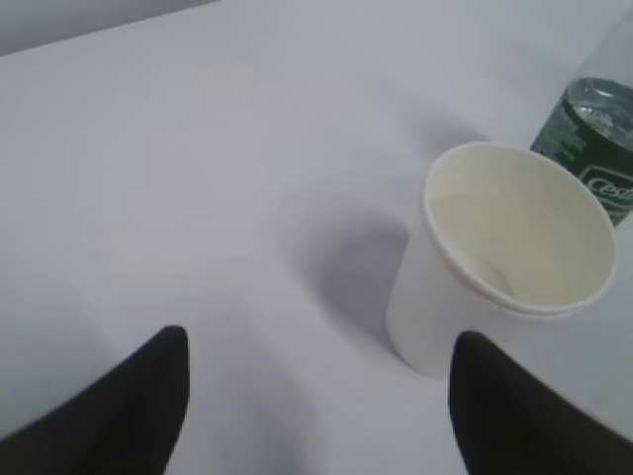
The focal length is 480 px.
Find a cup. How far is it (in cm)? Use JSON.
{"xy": [510, 251], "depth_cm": 21.8}
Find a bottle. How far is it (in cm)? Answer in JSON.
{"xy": [586, 134], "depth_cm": 23.3}
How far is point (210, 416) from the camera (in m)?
0.200
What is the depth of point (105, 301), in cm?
22.6
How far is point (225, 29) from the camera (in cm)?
38.9
